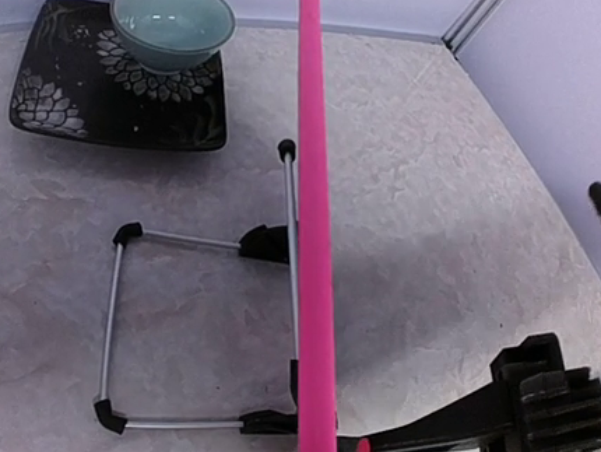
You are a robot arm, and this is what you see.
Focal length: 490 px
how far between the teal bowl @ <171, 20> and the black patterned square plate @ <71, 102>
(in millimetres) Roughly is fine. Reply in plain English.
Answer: Roughly 136 mm.
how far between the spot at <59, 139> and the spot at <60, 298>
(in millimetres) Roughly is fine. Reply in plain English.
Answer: Roughly 146 mm.
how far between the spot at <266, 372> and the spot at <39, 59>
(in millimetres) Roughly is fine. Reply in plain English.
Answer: Roughly 342 mm.
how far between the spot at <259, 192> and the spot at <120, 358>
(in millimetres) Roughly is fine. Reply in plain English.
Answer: Roughly 198 mm.
